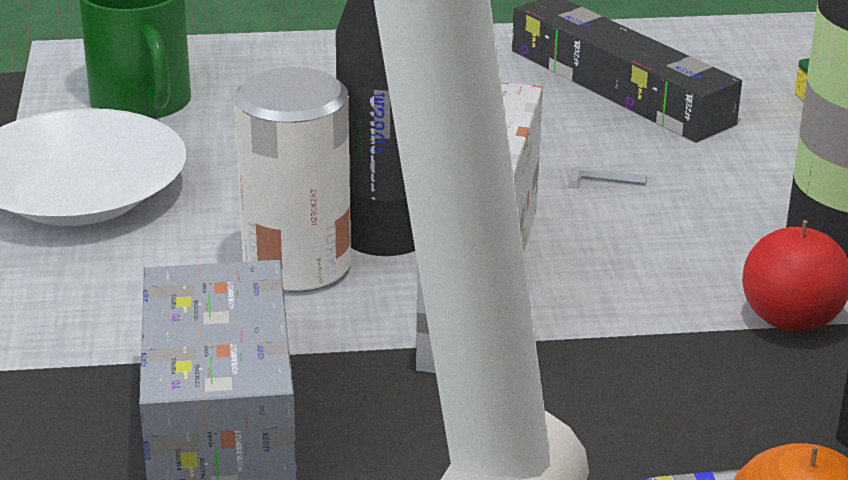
What's the straight distance from the hex key at 604,176 over to the spot at pixel 563,27 in cm? 17.1 centimeters.
How far is the can at 295,174 from where the picture was taken in cm? 97.4 centimeters.
Looking at this photo, what's the depth of the spot at pixel 659,78 in cm? 119.3 centimeters.
Estimate how far from the lens the mug at 136,55 is. [cm] 118.1 centimeters.
Checking: how far is the box at 216,373 from my camera right now in cm? 84.5 centimeters.
Find the depth of the spot at pixel 563,27. [cm] 126.2 centimeters.
